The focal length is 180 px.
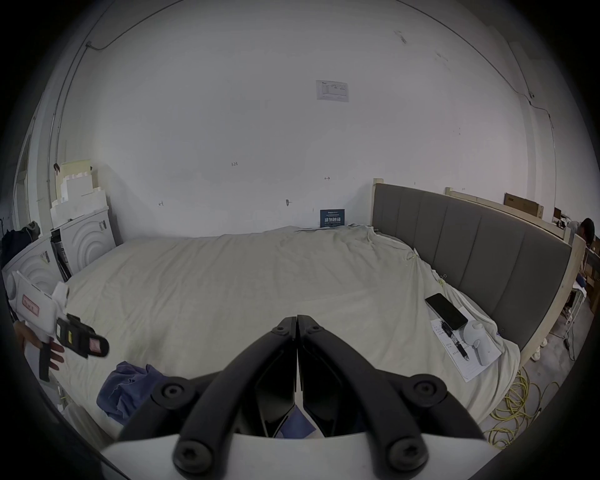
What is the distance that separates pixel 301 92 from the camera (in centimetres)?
92.2

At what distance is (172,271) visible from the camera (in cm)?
66.1

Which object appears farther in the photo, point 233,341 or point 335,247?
point 335,247

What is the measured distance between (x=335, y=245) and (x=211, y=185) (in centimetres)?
91.2

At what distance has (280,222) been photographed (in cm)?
123.1

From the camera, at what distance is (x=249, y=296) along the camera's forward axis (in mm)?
536

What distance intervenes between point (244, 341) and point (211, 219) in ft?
3.344

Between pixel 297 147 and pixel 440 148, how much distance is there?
1.262 m

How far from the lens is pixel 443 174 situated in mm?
1190

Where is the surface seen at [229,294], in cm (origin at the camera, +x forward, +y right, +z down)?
(54.2, -23.5, 17.8)

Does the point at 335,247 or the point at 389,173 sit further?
the point at 389,173

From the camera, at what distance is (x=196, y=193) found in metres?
1.097

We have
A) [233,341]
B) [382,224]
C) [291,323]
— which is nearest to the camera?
[291,323]

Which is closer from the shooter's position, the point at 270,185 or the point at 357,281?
the point at 357,281

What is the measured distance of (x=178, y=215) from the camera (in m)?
1.135

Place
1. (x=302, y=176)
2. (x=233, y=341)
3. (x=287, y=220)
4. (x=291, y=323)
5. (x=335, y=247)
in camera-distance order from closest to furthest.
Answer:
(x=291, y=323), (x=233, y=341), (x=335, y=247), (x=302, y=176), (x=287, y=220)

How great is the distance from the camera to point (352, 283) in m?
0.577

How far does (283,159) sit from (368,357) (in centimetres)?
113.0

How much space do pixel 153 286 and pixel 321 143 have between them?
122.2 centimetres

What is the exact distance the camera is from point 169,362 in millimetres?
282

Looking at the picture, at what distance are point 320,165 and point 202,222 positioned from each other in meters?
0.931

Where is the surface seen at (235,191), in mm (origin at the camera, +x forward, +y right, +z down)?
(1124, -442, -335)

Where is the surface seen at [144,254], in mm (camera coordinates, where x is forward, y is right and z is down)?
(815, -954, 84)
